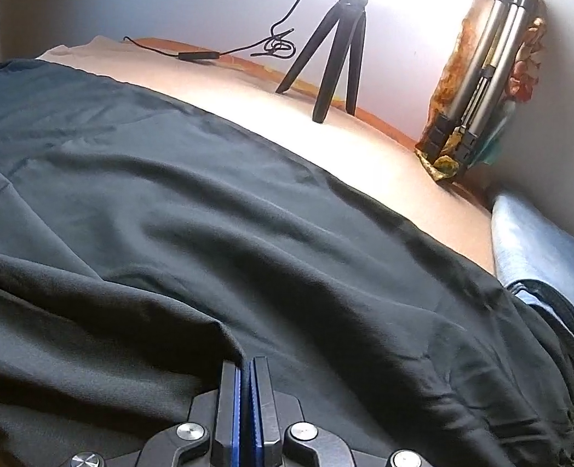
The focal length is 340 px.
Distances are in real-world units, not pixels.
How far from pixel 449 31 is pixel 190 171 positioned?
15.43 inches

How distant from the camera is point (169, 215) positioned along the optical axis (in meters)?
0.191

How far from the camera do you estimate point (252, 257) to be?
176 mm

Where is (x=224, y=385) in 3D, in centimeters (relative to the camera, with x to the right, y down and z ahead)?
(-1.8, 4.6, 9.3)

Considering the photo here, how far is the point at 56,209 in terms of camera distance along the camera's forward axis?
17.6cm

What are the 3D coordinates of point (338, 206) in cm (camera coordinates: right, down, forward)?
(4.0, -2.1, 25.3)

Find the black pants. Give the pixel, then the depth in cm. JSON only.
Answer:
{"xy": [181, 235], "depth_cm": 18.1}

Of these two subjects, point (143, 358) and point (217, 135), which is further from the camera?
point (217, 135)

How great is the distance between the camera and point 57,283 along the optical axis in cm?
11.8

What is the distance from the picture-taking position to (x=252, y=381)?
9.7 centimetres

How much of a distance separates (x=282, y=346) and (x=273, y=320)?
14 mm

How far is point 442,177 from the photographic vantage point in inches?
14.17

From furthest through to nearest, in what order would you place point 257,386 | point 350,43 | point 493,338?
point 350,43, point 493,338, point 257,386

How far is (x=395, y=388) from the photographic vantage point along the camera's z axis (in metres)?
0.139

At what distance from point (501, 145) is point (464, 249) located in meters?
0.176

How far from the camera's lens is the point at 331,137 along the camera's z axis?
353mm

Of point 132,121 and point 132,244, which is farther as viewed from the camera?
point 132,121

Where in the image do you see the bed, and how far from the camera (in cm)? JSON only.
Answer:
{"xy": [372, 136], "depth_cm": 39.5}

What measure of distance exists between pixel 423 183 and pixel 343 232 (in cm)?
17.3
